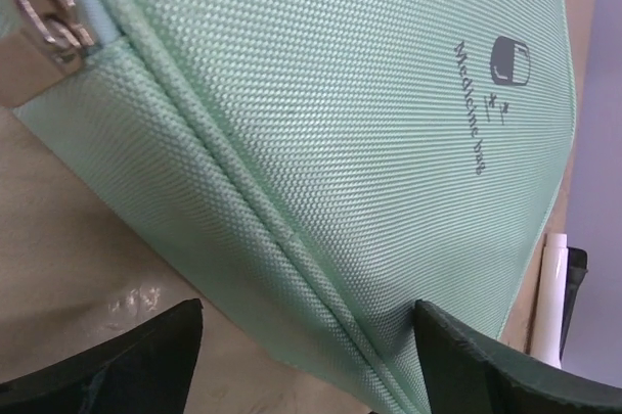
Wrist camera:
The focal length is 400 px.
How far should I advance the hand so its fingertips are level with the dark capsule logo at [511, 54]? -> approximately 9.6 centimetres
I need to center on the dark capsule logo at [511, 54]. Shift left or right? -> right
